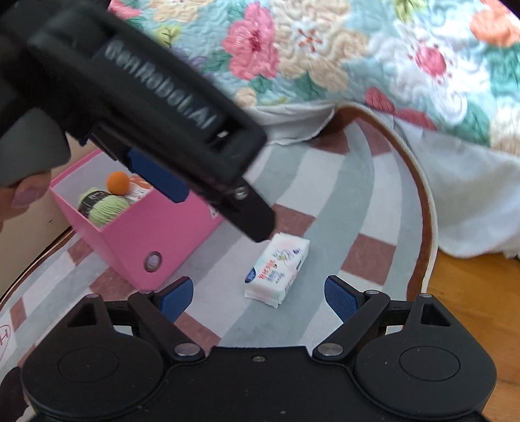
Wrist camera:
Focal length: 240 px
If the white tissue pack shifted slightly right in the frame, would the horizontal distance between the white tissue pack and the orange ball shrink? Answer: No
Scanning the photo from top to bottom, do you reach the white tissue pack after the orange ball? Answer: Yes
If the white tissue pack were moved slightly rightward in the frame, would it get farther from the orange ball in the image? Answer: Yes
